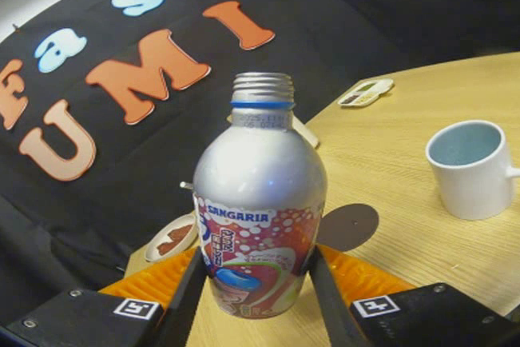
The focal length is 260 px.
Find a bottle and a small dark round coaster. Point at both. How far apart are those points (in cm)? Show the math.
Bottle: at (259, 175), depth ≈ 9.5 cm
Small dark round coaster: at (347, 227), depth ≈ 26.1 cm
Gap across the image ≈ 13.0 cm
Depth gap = 26.1 - 9.5 = 16.6 cm
Total distance = √(gap across the image² + depth gap²) = √(13.0² + 16.6²) = 21.1 cm
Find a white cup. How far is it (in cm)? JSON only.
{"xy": [457, 143], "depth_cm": 18.1}
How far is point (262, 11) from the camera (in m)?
0.687
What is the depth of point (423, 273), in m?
0.152
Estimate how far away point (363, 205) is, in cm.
27.2
